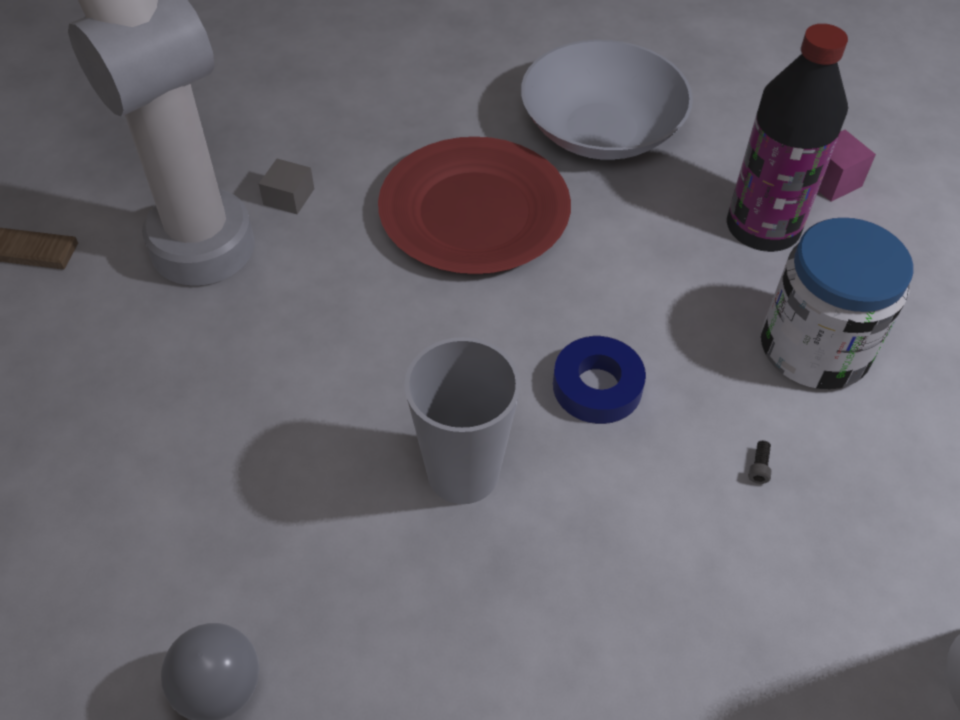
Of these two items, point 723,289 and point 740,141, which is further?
point 740,141

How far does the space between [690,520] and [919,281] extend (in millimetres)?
308

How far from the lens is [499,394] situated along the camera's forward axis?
0.671 meters

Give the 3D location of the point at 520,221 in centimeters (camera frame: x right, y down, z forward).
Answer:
(3.5, -11.8, 86.3)

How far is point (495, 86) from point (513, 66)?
0.036 m

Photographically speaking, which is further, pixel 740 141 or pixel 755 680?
pixel 740 141

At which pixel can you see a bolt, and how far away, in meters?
(761, 464), 0.708 meters

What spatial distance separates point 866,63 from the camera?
3.291 feet

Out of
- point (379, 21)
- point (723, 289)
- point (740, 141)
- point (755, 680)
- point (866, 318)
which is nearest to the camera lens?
point (755, 680)

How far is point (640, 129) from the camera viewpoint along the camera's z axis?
935 mm

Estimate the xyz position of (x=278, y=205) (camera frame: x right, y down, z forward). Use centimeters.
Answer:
(-17.3, -13.3, 87.1)

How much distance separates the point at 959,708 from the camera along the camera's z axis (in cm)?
62.2

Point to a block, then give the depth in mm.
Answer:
[286, 186], 856 mm

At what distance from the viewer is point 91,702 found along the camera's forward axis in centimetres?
62.1

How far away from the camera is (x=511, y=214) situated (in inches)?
34.18

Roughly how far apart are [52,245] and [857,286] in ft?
2.053

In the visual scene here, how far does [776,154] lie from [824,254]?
0.108 metres

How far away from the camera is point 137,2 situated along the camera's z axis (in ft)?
2.135

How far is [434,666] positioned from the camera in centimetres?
63.6
